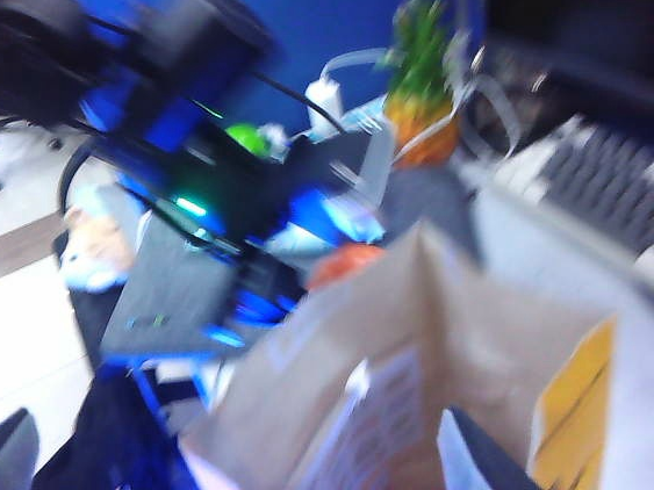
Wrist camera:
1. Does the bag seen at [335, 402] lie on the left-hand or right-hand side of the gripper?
Right
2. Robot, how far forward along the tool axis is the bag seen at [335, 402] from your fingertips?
Approximately 4.4 in
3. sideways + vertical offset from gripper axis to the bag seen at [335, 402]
1.2 in to the right, 5.3 in down
